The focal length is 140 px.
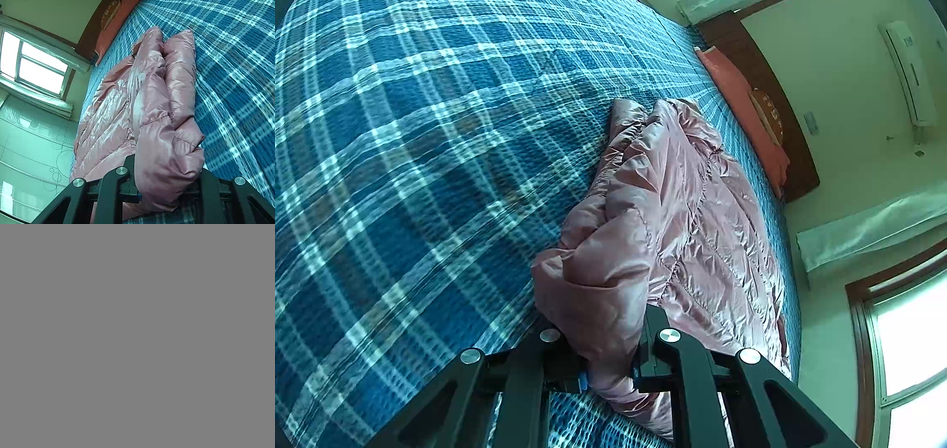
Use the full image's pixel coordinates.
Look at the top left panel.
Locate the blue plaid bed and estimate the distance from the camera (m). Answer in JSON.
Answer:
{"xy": [274, 67], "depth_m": 0.085}

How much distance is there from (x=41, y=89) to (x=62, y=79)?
0.535m

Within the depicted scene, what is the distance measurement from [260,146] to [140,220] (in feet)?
0.601

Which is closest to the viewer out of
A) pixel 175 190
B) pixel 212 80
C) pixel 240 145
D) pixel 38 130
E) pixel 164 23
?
pixel 175 190

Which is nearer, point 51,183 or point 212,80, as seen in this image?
point 212,80

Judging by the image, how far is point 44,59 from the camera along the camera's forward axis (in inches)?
76.77

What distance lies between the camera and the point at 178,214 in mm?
124

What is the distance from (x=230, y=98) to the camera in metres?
0.127

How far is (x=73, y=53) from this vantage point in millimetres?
1726

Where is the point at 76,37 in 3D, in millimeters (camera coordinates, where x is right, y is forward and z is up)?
(-889, 1708, 1015)

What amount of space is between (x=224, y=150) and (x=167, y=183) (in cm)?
7.8

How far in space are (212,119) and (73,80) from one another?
234.9 cm

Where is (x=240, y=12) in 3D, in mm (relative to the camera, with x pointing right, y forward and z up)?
(138, 126, 142)

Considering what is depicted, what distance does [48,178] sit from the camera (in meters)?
1.701

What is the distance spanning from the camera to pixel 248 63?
0.372ft

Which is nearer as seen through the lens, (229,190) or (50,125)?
(229,190)

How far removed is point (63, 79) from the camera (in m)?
2.210

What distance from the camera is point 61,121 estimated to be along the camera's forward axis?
2.527 meters
